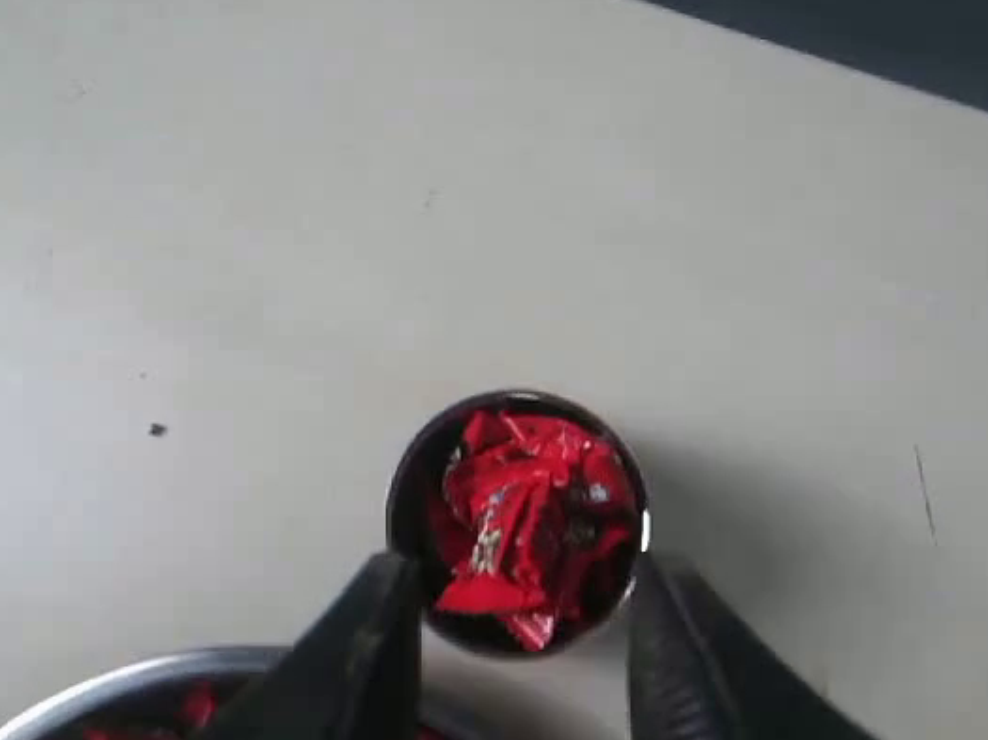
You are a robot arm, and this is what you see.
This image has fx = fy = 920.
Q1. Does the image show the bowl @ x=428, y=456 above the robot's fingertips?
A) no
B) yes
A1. B

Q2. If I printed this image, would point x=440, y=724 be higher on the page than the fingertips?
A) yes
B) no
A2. B

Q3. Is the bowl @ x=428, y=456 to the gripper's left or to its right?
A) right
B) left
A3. B

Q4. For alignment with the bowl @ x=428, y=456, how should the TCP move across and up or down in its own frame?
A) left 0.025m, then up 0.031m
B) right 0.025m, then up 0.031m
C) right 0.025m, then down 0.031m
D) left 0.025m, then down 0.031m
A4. D

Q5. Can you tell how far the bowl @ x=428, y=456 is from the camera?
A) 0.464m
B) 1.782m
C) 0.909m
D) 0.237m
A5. D

